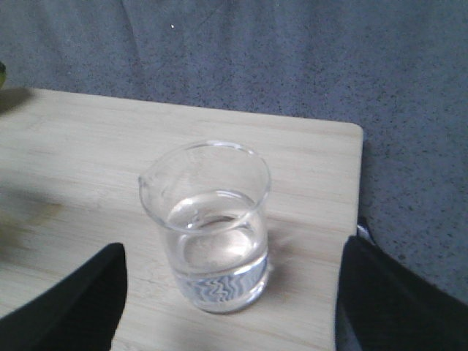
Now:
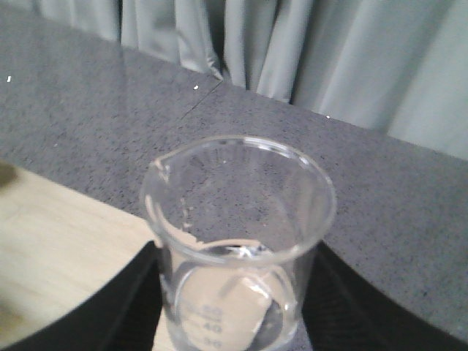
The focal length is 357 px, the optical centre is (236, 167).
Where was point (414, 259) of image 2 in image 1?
out of view
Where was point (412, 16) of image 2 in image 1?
out of view
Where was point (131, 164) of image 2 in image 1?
[154, 73]
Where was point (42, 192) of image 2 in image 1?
[62, 101]
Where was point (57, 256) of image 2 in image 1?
[90, 148]
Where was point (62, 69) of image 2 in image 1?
[63, 17]
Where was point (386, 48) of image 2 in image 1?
out of view
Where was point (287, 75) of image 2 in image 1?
out of view
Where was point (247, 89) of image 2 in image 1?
out of view
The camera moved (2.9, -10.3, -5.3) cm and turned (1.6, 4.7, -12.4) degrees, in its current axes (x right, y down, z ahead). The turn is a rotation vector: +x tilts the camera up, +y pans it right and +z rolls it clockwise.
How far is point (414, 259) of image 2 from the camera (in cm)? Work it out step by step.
Same point in image 1: out of view, so can't triangulate
Depth by eye ≈ 37.0 cm
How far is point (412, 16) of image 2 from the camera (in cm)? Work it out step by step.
Same point in image 1: out of view, so can't triangulate
Depth by eye ≈ 44.4 cm
